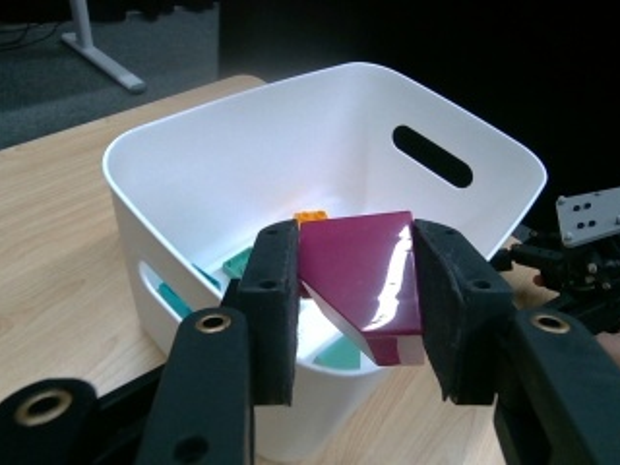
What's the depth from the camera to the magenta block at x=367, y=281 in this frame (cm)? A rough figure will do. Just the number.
10

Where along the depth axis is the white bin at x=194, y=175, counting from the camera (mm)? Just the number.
283

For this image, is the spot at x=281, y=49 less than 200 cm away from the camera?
Yes

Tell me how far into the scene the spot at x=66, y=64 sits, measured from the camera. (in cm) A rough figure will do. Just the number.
166

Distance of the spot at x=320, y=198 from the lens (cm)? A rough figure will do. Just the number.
43

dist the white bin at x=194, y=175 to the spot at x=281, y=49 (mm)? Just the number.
856

